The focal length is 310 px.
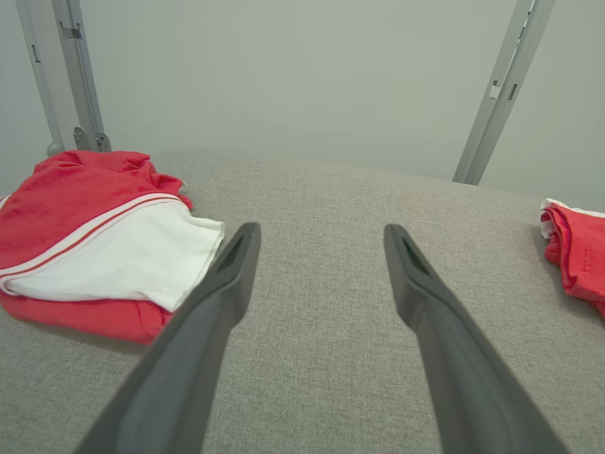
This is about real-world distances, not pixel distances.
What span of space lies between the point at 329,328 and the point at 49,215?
247 millimetres

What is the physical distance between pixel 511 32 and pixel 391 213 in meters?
0.567

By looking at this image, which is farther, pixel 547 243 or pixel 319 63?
pixel 319 63

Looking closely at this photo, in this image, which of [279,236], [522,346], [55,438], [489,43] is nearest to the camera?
[55,438]

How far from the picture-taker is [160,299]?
0.653 feet

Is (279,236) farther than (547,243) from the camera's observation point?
No

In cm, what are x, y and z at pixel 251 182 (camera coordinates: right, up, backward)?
(-6.6, 5.8, -39.9)

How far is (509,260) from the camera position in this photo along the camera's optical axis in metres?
0.302

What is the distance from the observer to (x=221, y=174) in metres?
0.417

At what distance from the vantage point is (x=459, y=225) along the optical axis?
351mm

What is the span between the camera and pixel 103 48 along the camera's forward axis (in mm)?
734

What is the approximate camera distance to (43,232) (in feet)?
0.798

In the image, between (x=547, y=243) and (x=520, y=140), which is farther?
(x=520, y=140)

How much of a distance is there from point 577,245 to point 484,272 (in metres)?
0.086

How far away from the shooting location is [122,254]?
243 millimetres

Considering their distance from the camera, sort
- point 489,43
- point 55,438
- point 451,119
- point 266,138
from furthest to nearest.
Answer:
point 266,138
point 451,119
point 489,43
point 55,438

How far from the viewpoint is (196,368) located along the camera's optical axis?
0.065 meters

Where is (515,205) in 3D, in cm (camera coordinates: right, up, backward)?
(29.9, 3.0, -42.0)

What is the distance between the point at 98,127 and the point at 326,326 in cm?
92.1

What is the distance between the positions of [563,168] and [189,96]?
0.962 metres

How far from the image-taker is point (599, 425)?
185 mm

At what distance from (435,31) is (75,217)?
0.722m

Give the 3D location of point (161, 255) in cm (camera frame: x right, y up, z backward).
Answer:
(-11.5, -2.3, -25.1)
